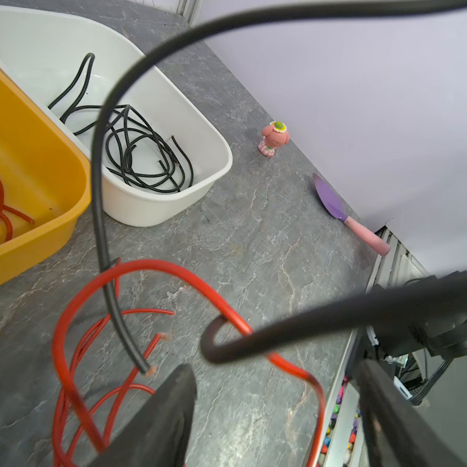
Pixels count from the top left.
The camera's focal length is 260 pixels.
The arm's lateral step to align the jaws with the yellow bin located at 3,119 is 23.0 centimeters left.
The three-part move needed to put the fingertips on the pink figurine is 1.4 centimeters right, 1.7 centimeters up and 44.1 centimeters forward.
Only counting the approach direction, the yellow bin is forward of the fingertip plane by 18.5 centimeters.
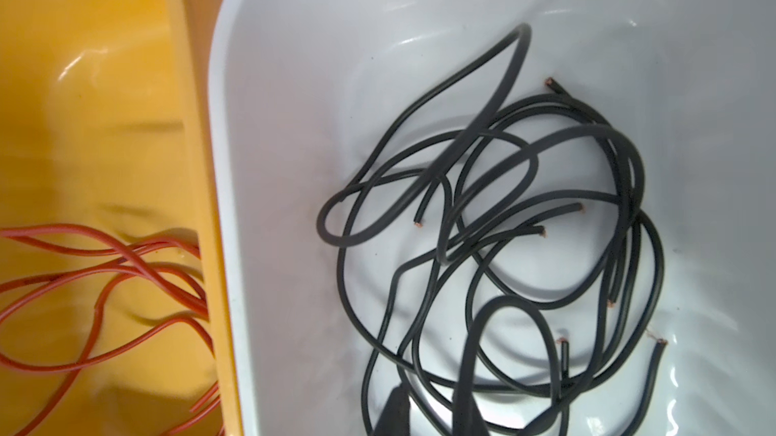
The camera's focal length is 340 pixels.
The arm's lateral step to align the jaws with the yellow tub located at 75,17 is 16.4 centimeters left.
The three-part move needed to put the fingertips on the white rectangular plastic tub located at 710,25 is 8.8 centimeters right, 8.8 centimeters up and 5.5 centimeters forward.
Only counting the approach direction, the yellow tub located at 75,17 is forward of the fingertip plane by 12.1 centimeters.
